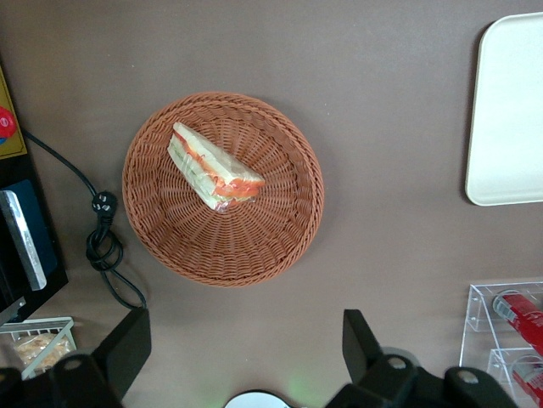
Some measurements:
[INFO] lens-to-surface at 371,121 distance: 49.1 cm
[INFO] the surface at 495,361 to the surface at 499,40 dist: 56.5 cm
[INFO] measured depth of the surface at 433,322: 60.5 cm
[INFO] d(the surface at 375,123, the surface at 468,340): 45.0 cm
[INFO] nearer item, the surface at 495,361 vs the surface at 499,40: The surface at 499,40
